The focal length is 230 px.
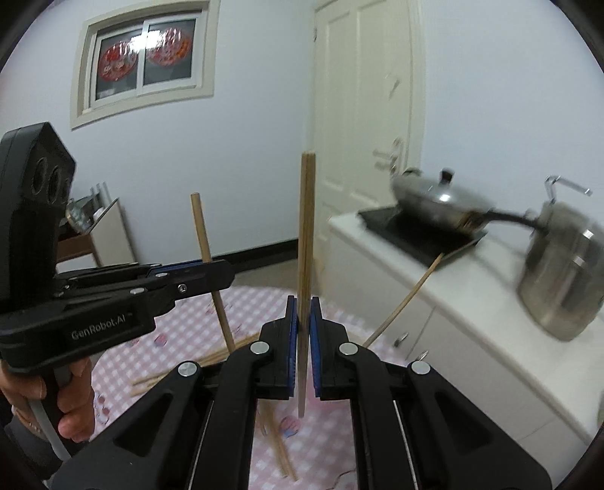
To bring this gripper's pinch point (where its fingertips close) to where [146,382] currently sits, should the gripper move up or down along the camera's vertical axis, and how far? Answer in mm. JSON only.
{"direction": "down", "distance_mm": 185}

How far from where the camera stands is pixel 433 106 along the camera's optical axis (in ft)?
2.266

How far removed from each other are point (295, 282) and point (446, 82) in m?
1.508

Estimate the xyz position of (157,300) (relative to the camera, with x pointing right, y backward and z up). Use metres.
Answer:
(-0.059, -0.082, -0.023)

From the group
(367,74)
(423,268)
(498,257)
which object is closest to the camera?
(423,268)

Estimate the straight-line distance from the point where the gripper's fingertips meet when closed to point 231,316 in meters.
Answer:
0.345

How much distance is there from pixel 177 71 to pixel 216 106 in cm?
42.3

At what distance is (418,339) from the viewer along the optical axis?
0.434 m

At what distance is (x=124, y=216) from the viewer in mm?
1255

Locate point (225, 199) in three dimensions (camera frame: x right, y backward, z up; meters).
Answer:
(-0.525, -1.559, 0.323)

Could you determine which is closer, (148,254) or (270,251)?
(148,254)

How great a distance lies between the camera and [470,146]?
61.2 centimetres

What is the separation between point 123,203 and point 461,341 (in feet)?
5.880

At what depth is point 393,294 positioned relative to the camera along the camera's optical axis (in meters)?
0.491

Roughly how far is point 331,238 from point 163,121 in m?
1.299

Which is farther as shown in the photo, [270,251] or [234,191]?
[270,251]

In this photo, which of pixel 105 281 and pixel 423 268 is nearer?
pixel 105 281

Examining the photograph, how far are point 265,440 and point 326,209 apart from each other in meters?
1.468

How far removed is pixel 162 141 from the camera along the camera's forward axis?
1186 millimetres

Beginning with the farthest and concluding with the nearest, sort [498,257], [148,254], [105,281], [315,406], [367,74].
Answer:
[148,254] → [367,74] → [498,257] → [315,406] → [105,281]

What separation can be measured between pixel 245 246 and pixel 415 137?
1.412m

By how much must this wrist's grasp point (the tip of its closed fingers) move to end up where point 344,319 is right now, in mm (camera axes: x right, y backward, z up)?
(82, -299, -106)

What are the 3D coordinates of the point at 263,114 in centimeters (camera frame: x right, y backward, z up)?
(-25.4, -138.6, 88.7)

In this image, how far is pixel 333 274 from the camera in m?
0.714

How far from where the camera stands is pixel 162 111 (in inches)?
43.14

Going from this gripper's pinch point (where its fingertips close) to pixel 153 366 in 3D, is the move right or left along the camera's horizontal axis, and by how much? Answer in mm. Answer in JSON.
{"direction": "left", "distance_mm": 251}

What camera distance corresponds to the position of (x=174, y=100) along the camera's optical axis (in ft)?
3.603
